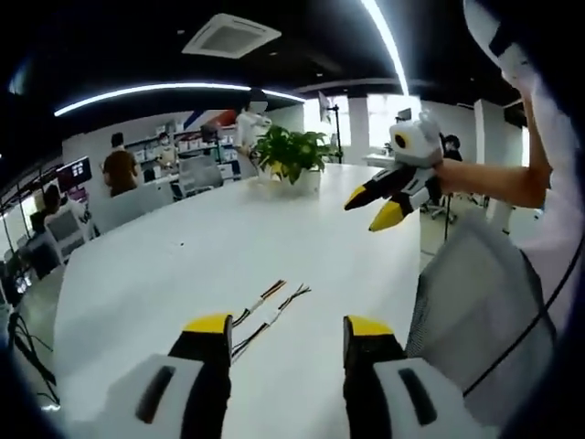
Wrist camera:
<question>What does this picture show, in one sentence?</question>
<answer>It shows a wide-angle view from a gripper over a white table with thin wires on it, in a busy office-like room.</answer>
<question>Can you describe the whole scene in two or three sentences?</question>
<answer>A large white table fills the middle of an office-like room, with some thin wires lying on it and a leafy green plant toward its far end. Black, yellow and white gripper jaws reach in from the bottom, and an arm on the right extends another similar gripper over the table. People, chairs and shelves are visible in the background beneath a dark ceiling with bright strip lights.</answer>
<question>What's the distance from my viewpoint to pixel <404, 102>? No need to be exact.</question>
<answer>Estimated at 153 inches.</answer>
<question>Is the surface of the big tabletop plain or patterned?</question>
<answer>Plain</answer>
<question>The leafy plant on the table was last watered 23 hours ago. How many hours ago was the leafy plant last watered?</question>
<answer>The leafy plant was last watered 23 hours ago.</answer>
